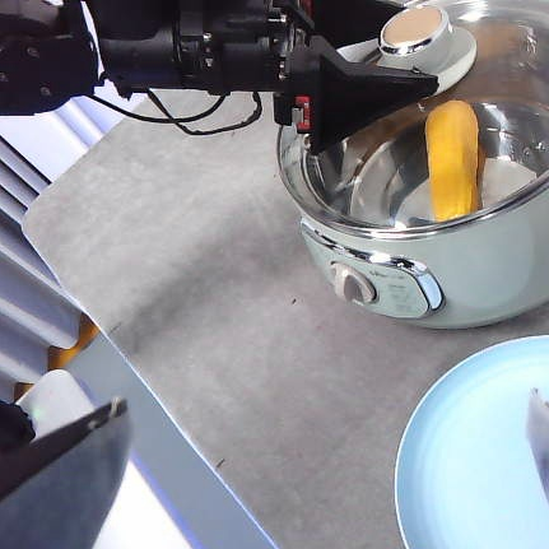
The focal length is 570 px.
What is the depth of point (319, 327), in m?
0.510
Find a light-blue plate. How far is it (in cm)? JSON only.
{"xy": [484, 541], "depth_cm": 36.8}
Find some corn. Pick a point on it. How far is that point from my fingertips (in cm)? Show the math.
Where the fingertips would meet: at (334, 414), depth ≈ 13.4 cm
Corn: at (454, 121), depth ≈ 45.7 cm
Forward = object depth - fingertip depth = 45.7 - 13.4 = 32.3 cm
Right of the fingertips ≈ 9.5 cm
Down from the fingertips ≈ -17.1 cm
Total distance = sqrt(forward^2 + right^2 + down^2) = sqrt(32.3^2 + 9.5^2 + (-17.1)^2) = 37.8 cm
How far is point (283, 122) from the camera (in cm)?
34.8
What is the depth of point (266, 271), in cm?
57.2
